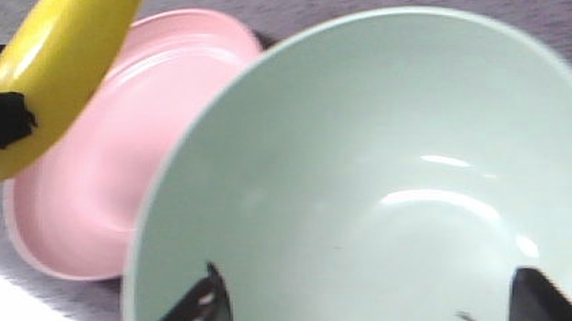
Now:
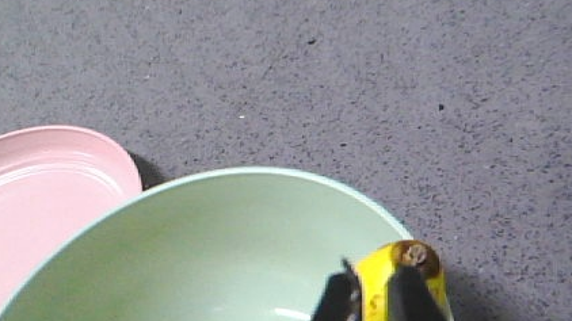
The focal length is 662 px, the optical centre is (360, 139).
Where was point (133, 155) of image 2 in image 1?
[251, 30]
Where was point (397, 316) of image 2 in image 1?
on the gripper
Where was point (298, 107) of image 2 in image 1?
out of view
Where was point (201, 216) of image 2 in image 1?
[330, 68]
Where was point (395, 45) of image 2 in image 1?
out of view
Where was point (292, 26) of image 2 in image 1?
out of view
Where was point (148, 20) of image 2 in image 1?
out of view
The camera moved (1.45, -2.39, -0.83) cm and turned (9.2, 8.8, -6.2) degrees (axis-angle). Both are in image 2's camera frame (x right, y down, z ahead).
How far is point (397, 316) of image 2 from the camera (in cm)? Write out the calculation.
In image 1: it moves with the camera, so can't triangulate
Depth by eye ≈ 9.5 cm
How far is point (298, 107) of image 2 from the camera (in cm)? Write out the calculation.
In image 1: out of view, so can't triangulate
Depth by eye ≈ 47.0 cm
